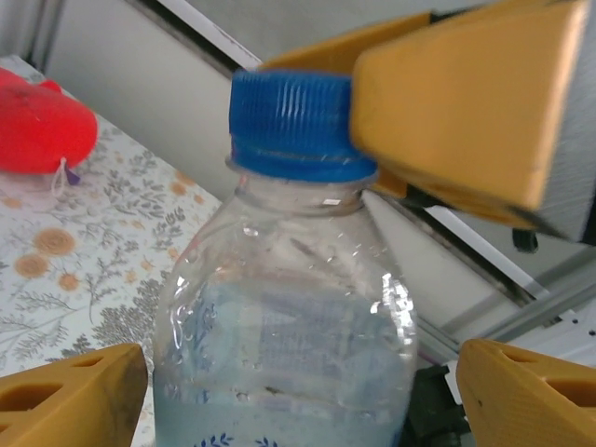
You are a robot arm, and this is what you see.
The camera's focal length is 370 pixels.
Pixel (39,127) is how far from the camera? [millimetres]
404

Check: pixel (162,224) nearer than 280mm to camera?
no

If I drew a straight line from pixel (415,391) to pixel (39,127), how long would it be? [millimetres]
533

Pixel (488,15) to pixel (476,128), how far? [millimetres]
20

